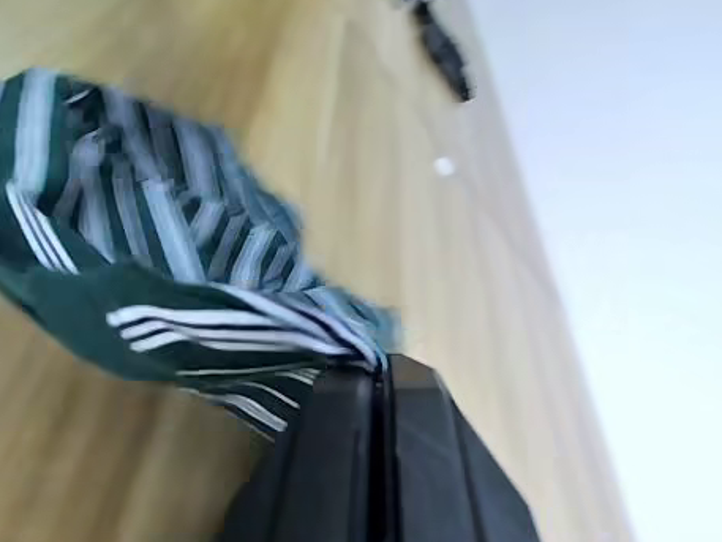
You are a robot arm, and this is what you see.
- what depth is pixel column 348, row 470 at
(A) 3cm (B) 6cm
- (B) 6cm
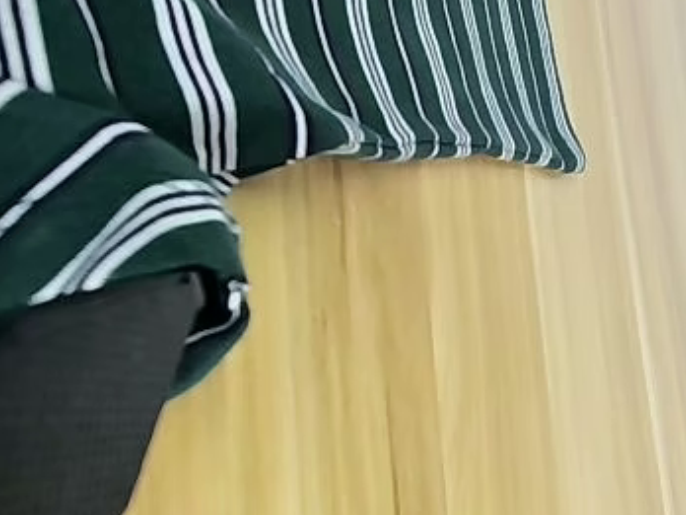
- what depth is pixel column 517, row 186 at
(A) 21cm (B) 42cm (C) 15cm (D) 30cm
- (D) 30cm
